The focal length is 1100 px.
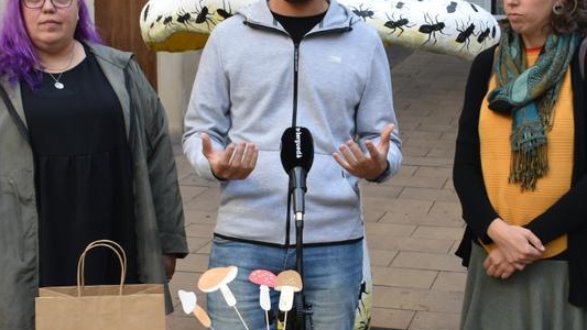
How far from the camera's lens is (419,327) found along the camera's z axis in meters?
5.81

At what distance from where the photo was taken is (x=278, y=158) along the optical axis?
10.5ft

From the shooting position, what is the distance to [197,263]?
24.1ft

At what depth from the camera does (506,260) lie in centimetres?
316

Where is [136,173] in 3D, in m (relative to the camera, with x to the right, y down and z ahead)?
(-0.48, 0.03, 3.39)

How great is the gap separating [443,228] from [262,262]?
5229 millimetres

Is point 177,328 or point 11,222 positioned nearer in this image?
point 11,222

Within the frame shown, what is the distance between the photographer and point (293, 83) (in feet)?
10.5

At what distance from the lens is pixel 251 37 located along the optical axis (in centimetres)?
325

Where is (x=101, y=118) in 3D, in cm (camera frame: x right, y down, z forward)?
(-56, -14, 327)

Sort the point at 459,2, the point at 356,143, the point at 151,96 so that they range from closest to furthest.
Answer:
1. the point at 356,143
2. the point at 151,96
3. the point at 459,2

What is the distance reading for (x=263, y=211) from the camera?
10.5 feet

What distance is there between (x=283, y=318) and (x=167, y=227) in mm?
523

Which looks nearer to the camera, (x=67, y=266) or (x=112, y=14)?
(x=67, y=266)

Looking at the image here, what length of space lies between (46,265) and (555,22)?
163 cm

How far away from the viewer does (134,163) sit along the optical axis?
133 inches

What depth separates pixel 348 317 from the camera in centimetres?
328

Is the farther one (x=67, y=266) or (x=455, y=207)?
(x=455, y=207)

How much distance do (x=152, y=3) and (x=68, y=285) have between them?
201cm

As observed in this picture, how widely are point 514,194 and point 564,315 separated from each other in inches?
15.0

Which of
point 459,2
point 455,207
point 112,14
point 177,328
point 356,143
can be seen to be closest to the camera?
point 356,143

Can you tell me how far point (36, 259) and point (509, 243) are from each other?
1.36 m

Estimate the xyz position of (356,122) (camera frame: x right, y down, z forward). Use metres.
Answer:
(0.19, -0.13, 3.33)
